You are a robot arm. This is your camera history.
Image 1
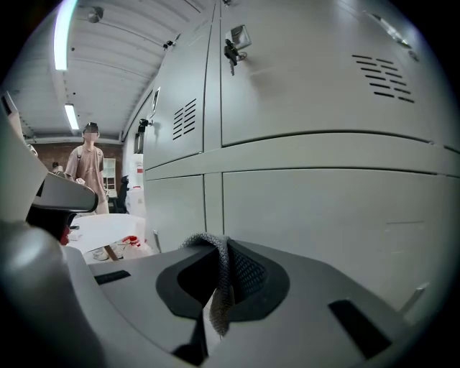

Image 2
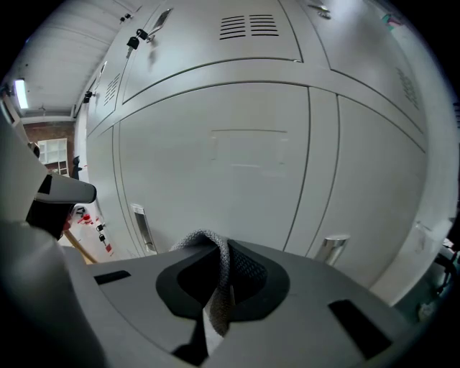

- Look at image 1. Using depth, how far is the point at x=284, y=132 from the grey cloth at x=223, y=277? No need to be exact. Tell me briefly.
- Estimated: 6 in.
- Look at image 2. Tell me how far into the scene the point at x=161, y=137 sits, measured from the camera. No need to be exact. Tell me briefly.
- 4 in, roughly.
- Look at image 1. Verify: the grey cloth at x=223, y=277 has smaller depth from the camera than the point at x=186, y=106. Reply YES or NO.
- YES
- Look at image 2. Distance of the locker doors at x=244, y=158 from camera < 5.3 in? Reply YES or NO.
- YES
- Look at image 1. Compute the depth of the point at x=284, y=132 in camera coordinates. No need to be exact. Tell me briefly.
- 3 in or so.
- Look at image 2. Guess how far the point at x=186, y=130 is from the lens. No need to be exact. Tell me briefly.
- Roughly 4 in from the viewpoint.
